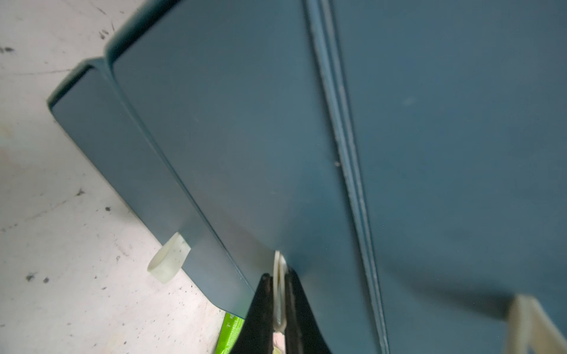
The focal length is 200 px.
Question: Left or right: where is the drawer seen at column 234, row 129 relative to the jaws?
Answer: Left

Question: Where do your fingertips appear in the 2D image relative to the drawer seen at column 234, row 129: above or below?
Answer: Below

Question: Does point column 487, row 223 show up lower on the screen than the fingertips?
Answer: No

